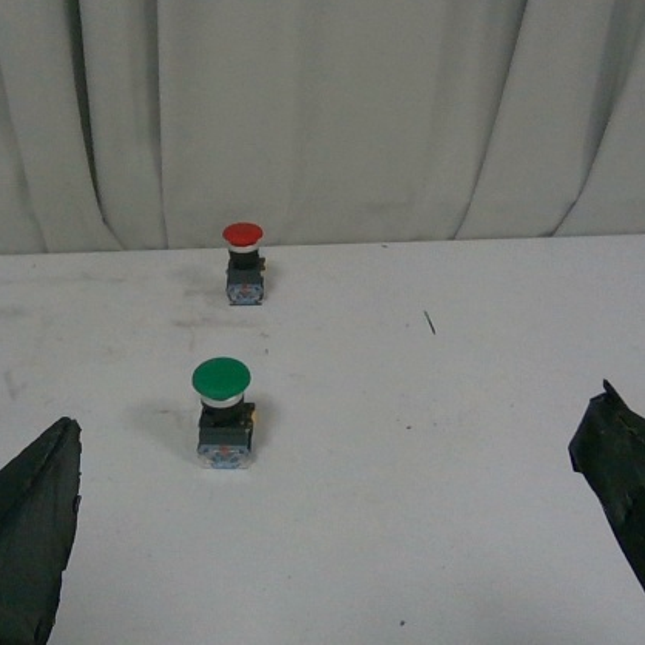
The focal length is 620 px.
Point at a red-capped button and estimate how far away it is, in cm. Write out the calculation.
Position in the image: (241, 235)
Opposite edges: (222, 234), (263, 234)
Size in pixels = 263 − 222 = 41 px
Real size ≈ 3.8 cm
Depth = focal length × real size / size in pixels = 620 × 3.8 / 41 = 57.5 cm
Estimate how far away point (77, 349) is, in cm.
55.7
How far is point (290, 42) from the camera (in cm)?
56.4
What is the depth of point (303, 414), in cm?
47.7
